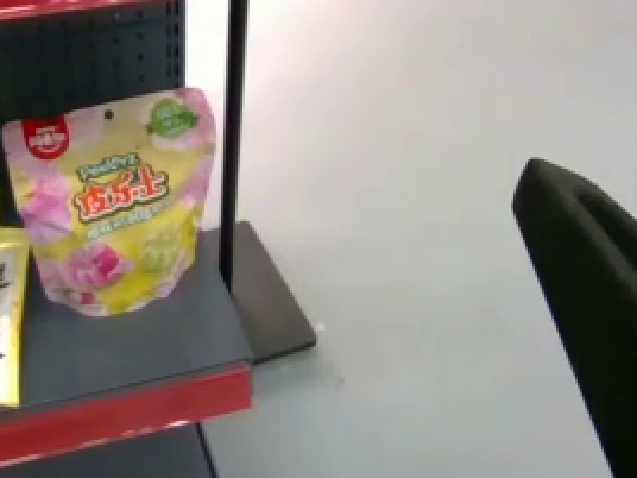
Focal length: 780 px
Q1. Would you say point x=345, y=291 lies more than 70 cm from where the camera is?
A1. Yes.

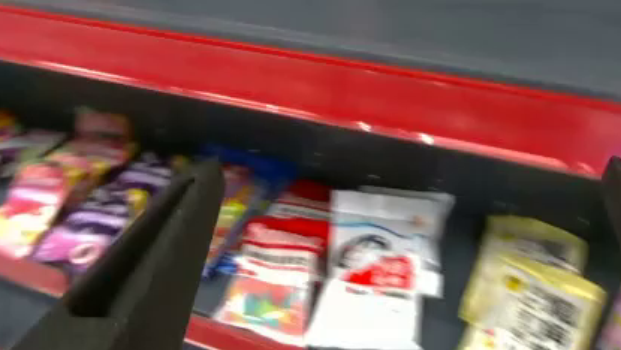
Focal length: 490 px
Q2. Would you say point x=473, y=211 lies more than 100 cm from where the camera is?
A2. No.

